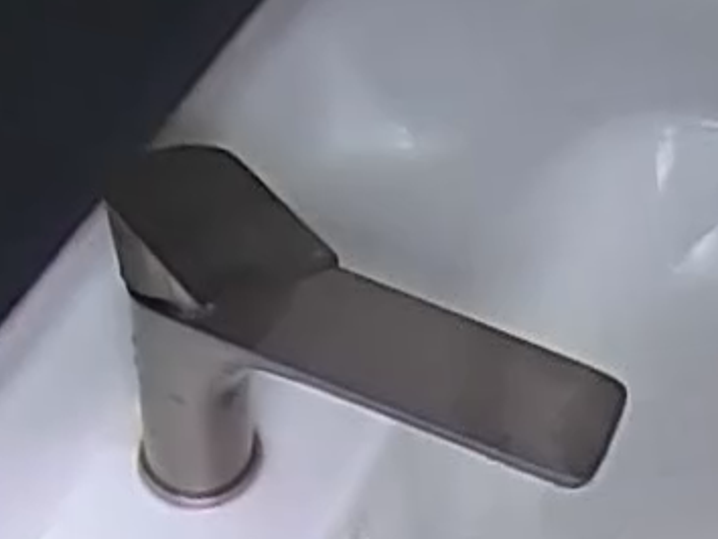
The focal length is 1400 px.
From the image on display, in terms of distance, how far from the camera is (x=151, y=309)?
0.445 m

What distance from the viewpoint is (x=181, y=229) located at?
0.402 m

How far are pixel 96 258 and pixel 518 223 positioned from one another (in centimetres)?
23.9

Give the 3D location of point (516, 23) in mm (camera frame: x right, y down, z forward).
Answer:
(73, -115, 665)

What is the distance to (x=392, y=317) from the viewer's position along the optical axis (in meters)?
0.445

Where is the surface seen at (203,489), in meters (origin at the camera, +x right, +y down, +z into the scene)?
(-0.059, 0.084, 0.530)

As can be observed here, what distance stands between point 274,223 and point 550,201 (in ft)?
0.973

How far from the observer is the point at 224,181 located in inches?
16.94

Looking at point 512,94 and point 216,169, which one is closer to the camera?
point 216,169

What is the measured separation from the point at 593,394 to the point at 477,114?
0.251 metres

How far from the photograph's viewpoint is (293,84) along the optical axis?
2.025 feet

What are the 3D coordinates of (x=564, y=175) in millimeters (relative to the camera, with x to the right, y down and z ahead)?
(98, -45, 676)

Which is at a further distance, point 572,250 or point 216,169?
point 572,250

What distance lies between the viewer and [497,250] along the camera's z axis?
677mm

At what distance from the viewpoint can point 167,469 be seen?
52.1cm

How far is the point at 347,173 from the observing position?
25.32 inches

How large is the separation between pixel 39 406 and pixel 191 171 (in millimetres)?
131

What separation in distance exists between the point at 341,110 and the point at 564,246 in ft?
0.422

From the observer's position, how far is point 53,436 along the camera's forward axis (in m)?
0.523

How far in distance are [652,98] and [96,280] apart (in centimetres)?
30.2
